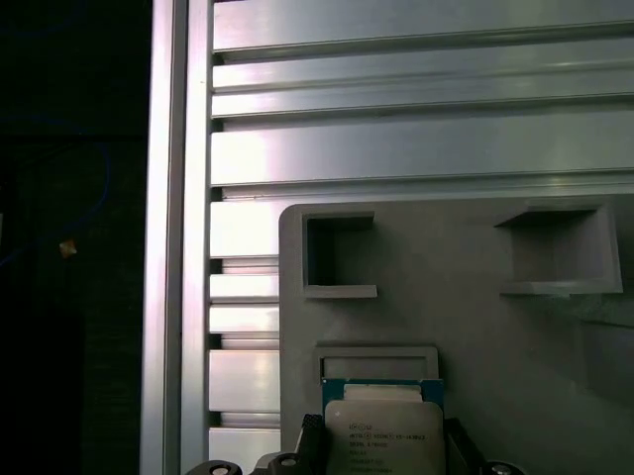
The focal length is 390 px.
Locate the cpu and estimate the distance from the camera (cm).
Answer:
(381, 433), 13.9 cm

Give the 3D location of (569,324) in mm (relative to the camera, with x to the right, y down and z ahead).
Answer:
(126, 40, 194)

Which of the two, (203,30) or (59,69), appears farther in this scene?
(59,69)

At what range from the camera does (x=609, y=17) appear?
0.668 ft

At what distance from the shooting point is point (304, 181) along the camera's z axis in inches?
8.01

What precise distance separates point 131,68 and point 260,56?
1196mm

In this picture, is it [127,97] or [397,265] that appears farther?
[127,97]

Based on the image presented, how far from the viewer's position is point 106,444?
3.657 ft

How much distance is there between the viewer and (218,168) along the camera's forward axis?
0.674 feet

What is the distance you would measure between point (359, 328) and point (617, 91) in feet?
0.60

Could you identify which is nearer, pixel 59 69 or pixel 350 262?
pixel 350 262

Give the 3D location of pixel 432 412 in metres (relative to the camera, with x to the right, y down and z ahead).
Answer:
(0.041, 0.060, 0.139)

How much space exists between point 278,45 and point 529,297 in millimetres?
186

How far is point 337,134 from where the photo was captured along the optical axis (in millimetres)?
203

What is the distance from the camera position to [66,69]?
3.961ft

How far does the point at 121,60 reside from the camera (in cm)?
119.4

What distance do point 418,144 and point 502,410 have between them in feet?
0.46

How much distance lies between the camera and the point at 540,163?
200 millimetres
